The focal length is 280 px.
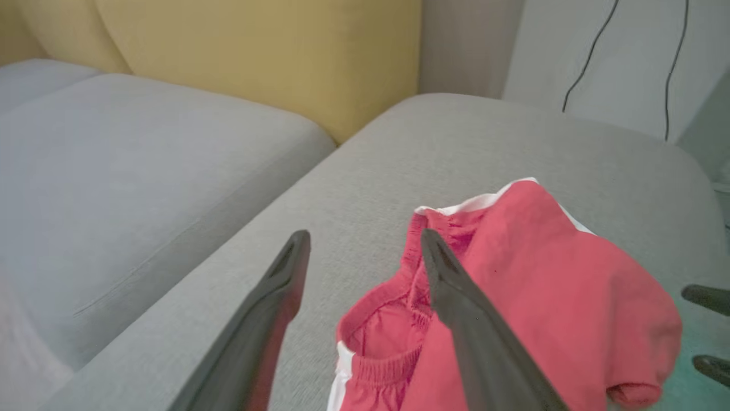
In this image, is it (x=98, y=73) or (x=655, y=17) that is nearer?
(x=655, y=17)

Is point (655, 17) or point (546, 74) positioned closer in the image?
point (655, 17)

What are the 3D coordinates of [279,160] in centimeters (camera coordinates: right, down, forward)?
(-16.2, -11.0, 52.9)

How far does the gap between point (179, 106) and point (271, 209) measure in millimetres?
563

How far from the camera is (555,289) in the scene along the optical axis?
8.29 inches

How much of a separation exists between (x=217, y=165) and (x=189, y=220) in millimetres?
121

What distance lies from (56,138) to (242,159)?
0.566 metres

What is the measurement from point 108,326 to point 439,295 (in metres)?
0.458

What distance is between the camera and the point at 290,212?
1.190 feet

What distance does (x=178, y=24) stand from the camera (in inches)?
28.03

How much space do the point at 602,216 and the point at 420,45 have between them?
0.614 m

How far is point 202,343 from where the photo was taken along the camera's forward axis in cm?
24.7

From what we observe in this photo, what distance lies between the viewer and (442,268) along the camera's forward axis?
86 millimetres

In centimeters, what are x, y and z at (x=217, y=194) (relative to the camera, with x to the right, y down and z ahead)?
(-24.4, -3.8, 45.8)

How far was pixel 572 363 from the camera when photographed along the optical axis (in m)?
0.170

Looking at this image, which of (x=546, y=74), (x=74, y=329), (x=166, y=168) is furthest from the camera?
(x=546, y=74)

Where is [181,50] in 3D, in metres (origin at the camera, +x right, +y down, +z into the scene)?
(-0.529, -0.482, 0.777)

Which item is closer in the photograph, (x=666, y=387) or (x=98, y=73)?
(x=666, y=387)

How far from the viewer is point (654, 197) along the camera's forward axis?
0.320 m

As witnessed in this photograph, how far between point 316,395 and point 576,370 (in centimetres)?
17.6

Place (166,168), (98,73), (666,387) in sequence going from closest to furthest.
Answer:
1. (666,387)
2. (166,168)
3. (98,73)

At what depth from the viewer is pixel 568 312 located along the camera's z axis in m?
0.195

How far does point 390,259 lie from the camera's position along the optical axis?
28.2cm
